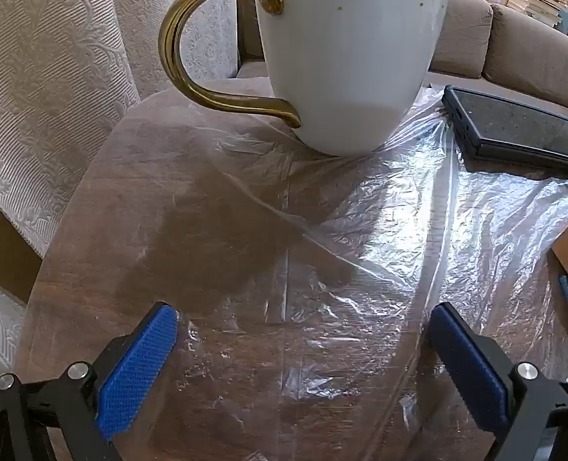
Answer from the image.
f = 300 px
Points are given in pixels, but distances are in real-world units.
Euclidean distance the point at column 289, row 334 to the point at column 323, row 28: 111 mm.
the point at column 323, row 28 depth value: 89 mm.
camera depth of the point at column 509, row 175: 147 mm.
